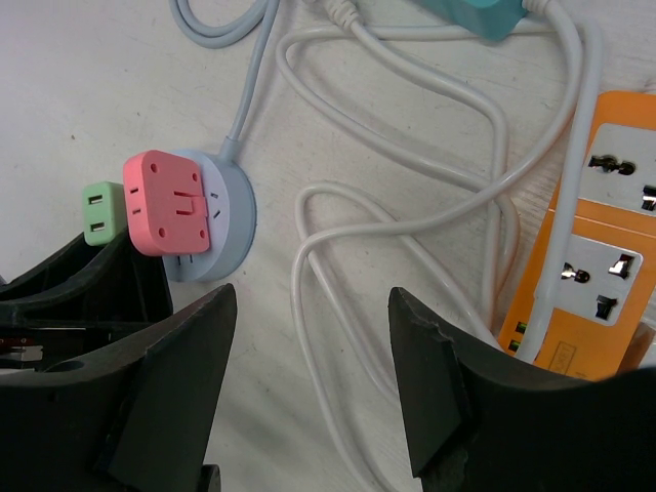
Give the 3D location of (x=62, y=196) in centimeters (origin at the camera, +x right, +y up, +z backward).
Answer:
(-28.7, 6.0, -42.9)

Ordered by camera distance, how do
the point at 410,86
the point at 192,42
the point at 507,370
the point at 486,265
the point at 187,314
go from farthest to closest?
1. the point at 192,42
2. the point at 410,86
3. the point at 486,265
4. the point at 187,314
5. the point at 507,370

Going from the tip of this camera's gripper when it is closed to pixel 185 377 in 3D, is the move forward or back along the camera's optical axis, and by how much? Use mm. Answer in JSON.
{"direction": "back", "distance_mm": 50}

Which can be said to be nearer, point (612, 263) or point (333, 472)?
point (612, 263)

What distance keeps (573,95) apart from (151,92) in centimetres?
33.0

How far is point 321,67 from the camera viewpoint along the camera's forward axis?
27.3 centimetres

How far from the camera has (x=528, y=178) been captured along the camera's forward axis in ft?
0.697

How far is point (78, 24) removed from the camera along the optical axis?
410 mm

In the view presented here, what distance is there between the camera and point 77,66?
0.412 m

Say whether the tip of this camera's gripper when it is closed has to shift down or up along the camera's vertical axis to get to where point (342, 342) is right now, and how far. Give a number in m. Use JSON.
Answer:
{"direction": "down", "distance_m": 0.044}

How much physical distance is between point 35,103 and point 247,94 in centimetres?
32.0

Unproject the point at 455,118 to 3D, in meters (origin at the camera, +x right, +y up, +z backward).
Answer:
(0.074, 0.077, -0.232)

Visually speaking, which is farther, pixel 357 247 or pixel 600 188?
pixel 357 247

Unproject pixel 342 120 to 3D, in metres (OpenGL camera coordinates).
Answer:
(0.009, 0.081, -0.248)

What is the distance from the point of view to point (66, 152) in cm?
42.4

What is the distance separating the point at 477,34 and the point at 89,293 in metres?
0.257

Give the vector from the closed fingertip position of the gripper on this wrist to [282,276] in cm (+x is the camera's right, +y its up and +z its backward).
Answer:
(-2.7, -0.1, -14.1)

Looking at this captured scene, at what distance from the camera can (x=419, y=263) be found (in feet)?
0.794

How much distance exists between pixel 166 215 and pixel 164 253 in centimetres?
2.3

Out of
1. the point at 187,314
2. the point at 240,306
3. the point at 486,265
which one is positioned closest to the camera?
the point at 187,314

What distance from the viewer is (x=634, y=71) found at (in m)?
0.190

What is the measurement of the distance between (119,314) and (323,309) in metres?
0.127

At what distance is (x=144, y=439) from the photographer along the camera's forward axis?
7.7 centimetres

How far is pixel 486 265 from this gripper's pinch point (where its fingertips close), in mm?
112

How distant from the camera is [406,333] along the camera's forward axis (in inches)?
4.67

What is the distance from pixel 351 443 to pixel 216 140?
246 millimetres

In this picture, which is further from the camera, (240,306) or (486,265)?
(240,306)
